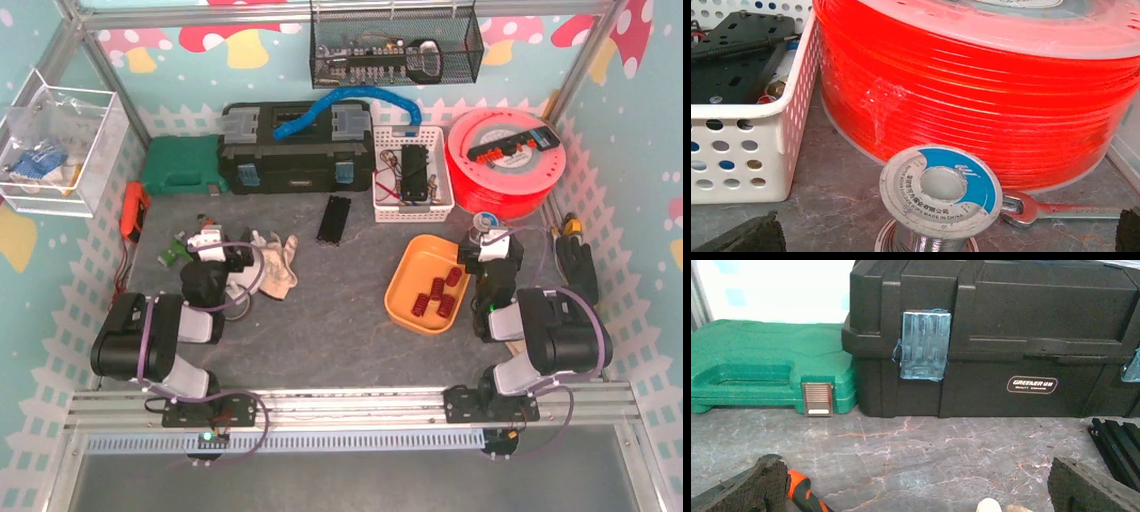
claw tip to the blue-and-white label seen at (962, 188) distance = 8.3 cm
